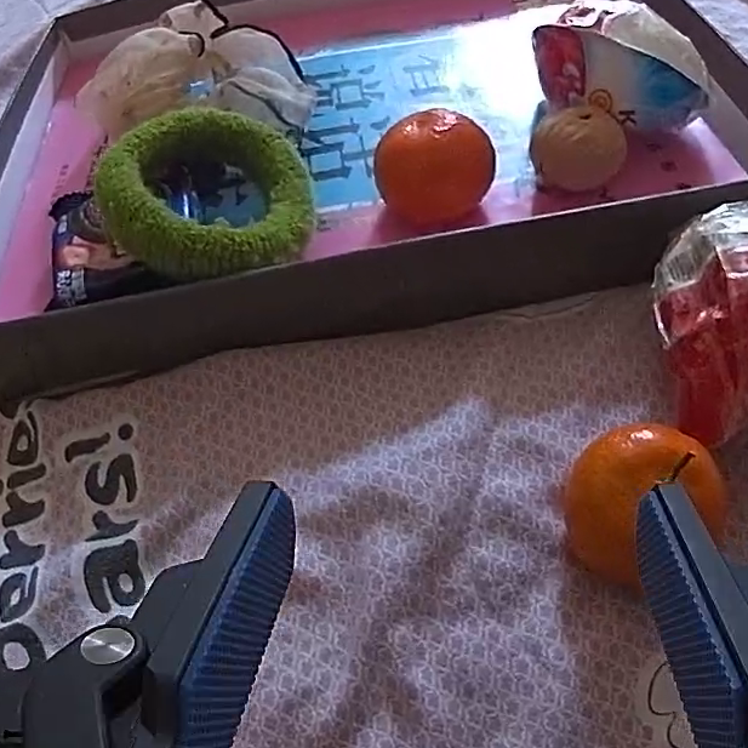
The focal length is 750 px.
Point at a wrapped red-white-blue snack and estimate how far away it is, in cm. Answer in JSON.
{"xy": [624, 62], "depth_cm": 24.9}
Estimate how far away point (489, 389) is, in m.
0.204
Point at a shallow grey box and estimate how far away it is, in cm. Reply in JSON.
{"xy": [291, 323], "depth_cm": 21.7}
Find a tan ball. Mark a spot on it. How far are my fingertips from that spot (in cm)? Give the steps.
Where the fingertips would meet: at (470, 499), depth ~ 13.1 cm
Tan ball: at (576, 141), depth ~ 24.3 cm
Forward = object depth - fingertip depth = 24.3 - 13.1 = 11.2 cm
Right of the fingertips ~ 3.5 cm
Down from the fingertips ~ -8.9 cm
Total distance = sqrt(forward**2 + right**2 + down**2) = sqrt(11.2**2 + 3.5**2 + (-8.9)**2) = 14.7 cm
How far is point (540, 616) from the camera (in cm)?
16.5
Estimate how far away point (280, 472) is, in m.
0.191
